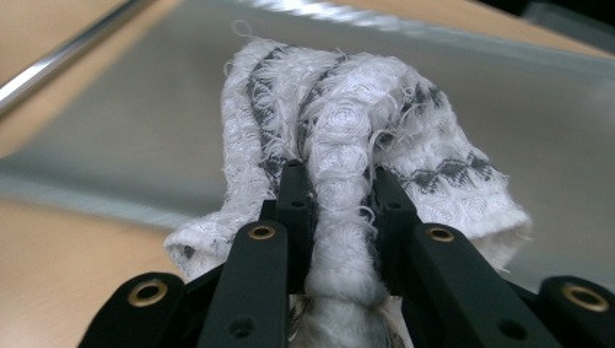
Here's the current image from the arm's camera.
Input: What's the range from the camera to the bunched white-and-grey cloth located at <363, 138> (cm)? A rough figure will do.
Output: 10 cm.
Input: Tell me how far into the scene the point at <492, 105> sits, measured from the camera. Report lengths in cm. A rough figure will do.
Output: 25 cm.
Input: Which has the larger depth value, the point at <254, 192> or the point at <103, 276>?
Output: The point at <103, 276>.
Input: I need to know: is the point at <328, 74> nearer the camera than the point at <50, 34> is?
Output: Yes.
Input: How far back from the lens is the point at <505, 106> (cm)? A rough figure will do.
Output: 25 cm.
